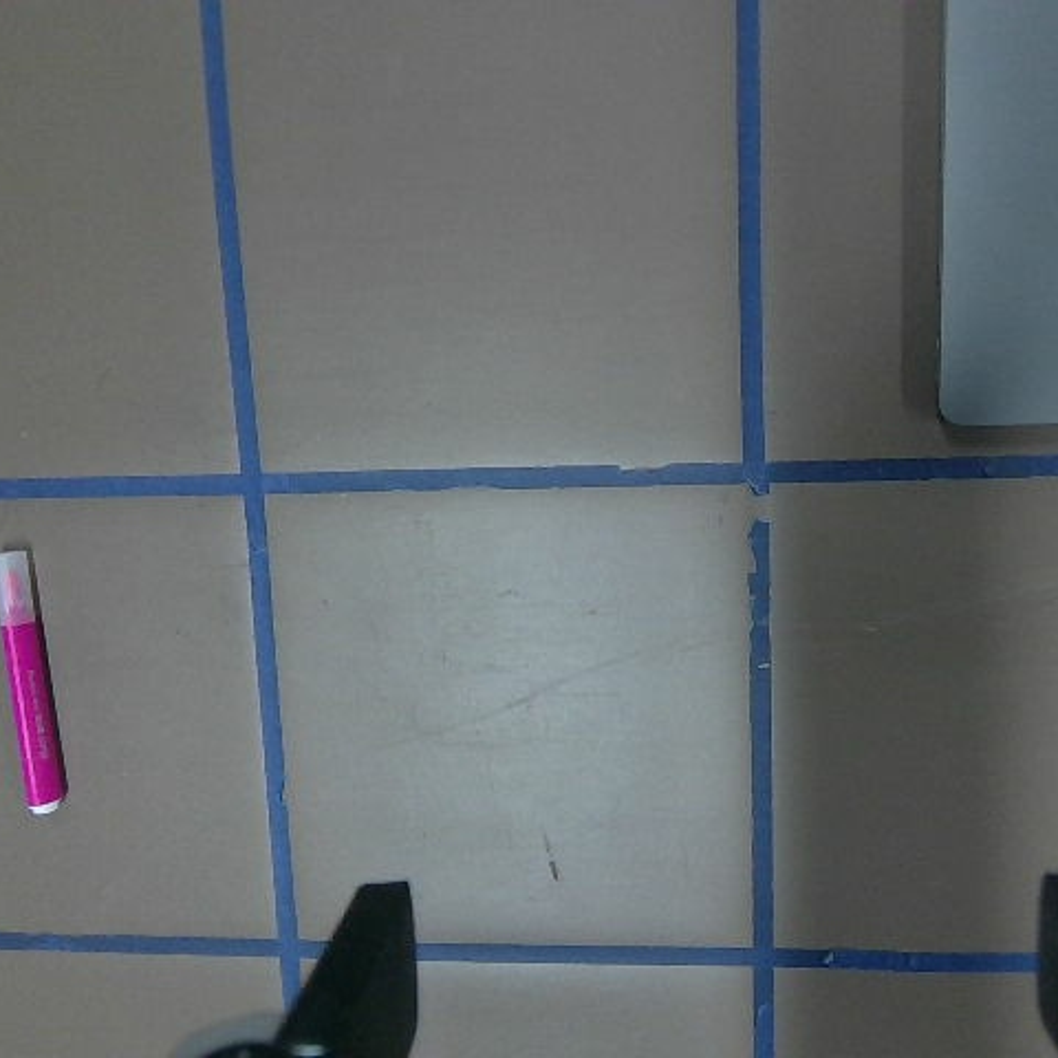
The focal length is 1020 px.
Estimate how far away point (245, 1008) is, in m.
0.530
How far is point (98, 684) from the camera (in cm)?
51.0
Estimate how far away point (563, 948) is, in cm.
51.1
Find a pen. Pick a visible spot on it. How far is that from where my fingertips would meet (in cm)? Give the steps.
Where the fingertips would meet: pixel (720, 899), depth ≈ 16.0 cm
Pen: pixel (31, 684), depth ≈ 50.3 cm
Ahead = object depth − fingertip depth = 50.3 − 16.0 = 34.3 cm
Right of the fingertips ≈ -31.3 cm
Down from the fingertips ≈ 1.7 cm
Distance = √(ahead² + right² + down²) = √(34.3² + (-31.3)² + 1.7²) = 46.5 cm
